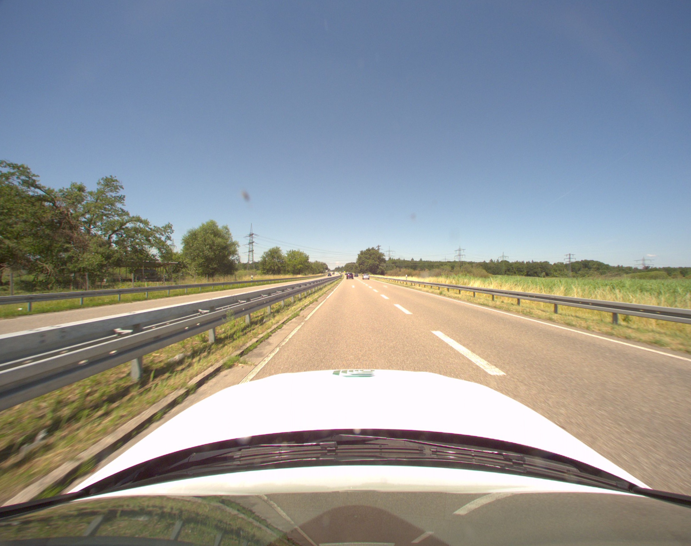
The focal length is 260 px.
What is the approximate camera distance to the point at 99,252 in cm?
2874

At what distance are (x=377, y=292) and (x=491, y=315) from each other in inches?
484

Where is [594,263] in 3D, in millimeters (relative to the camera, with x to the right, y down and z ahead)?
(41872, -1455, 44430)

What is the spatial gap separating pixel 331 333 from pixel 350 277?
63.6 meters

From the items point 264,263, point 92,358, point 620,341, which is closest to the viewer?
point 92,358

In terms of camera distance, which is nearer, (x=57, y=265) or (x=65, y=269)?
(x=65, y=269)

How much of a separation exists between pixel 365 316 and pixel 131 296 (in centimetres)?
1701

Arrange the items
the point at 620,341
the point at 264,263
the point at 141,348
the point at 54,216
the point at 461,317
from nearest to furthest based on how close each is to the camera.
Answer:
the point at 141,348
the point at 620,341
the point at 461,317
the point at 54,216
the point at 264,263

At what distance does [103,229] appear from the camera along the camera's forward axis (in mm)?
33594

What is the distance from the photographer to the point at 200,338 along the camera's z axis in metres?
5.85

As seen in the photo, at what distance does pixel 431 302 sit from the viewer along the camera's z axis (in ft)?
45.0

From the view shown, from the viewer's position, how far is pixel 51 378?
7.74ft

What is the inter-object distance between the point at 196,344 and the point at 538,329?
27.3ft

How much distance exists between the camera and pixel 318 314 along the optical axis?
9713 mm

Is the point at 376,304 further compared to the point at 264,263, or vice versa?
the point at 264,263

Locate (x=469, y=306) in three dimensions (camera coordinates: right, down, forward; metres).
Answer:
(5.39, 1.57, 11.75)

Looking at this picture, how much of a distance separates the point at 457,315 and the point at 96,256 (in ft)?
122

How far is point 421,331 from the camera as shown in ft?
22.0

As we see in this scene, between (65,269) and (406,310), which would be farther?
(65,269)

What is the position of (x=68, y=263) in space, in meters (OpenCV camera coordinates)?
(-32.38, -0.93, 29.69)

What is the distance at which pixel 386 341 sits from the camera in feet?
19.0

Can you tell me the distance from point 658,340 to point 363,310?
7.93 meters

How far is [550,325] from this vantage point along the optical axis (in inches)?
289
